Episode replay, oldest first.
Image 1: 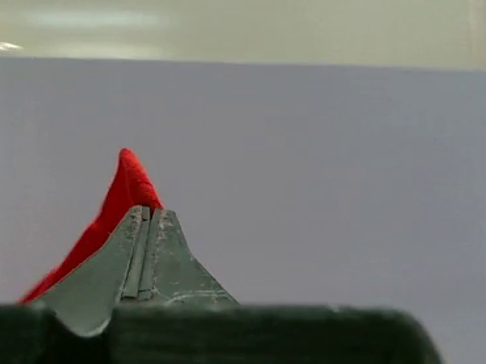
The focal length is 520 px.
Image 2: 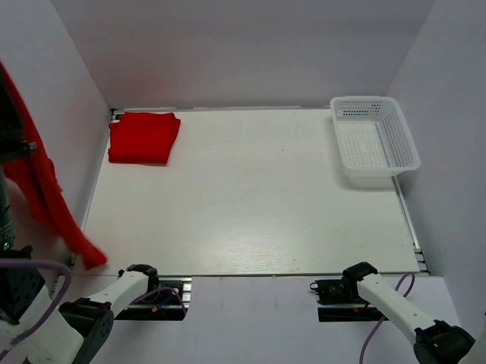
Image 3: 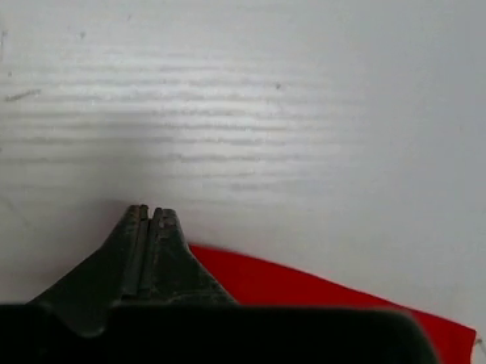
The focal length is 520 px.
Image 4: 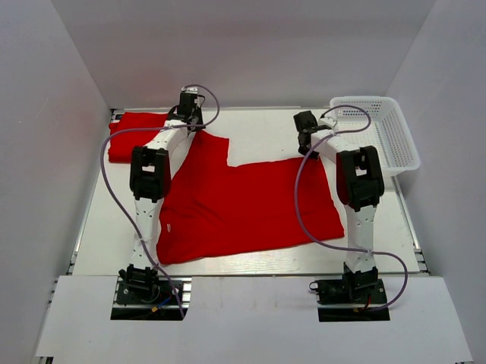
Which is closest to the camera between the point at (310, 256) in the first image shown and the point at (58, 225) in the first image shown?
point at (58, 225) in the first image shown
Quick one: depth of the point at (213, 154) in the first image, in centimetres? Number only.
84.9
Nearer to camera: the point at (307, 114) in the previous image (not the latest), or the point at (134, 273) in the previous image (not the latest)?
point at (134, 273) in the previous image (not the latest)
